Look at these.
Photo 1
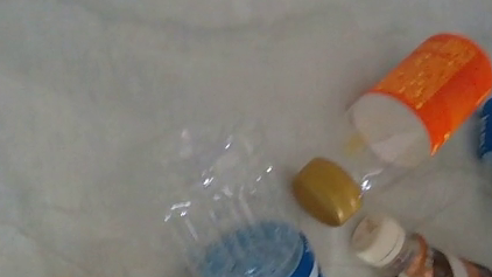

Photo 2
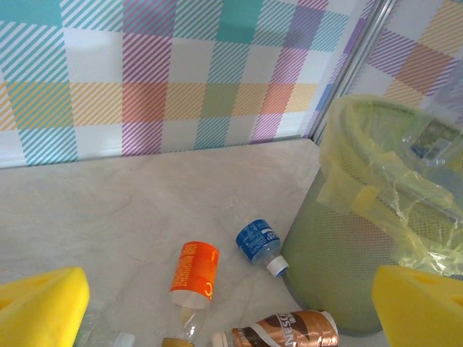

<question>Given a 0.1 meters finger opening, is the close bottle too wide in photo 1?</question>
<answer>No.</answer>
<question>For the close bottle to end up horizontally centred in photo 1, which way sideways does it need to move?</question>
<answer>Left.</answer>
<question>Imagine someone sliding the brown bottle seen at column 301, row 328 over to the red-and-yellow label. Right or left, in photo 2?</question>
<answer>Left.</answer>
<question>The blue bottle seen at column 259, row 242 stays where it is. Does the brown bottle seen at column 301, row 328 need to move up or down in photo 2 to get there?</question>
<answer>Up.</answer>
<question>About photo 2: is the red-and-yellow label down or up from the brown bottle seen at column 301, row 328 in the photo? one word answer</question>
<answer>Up.</answer>
